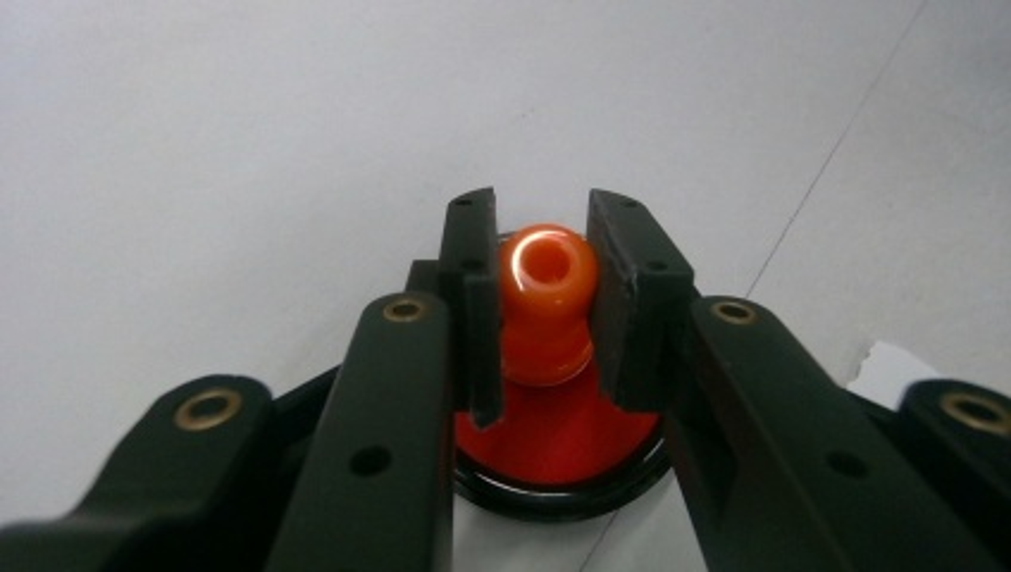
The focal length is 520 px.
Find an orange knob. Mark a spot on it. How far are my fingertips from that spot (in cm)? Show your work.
Where the fingertips would meet: pixel (528, 263), depth ≈ 10.8 cm
Orange knob: pixel (544, 256), depth ≈ 9.6 cm
Ahead = object depth − fingertip depth = 9.6 − 10.8 = -1.2 cm
Right of the fingertips ≈ 0.3 cm
Down from the fingertips ≈ -0.1 cm
Straight-line distance = √(ahead² + right² + down²) = √((-1.2)² + 0.3² + (-0.1)²) = 1.2 cm
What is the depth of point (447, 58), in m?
0.18
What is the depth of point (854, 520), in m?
0.04
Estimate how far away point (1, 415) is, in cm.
12.1
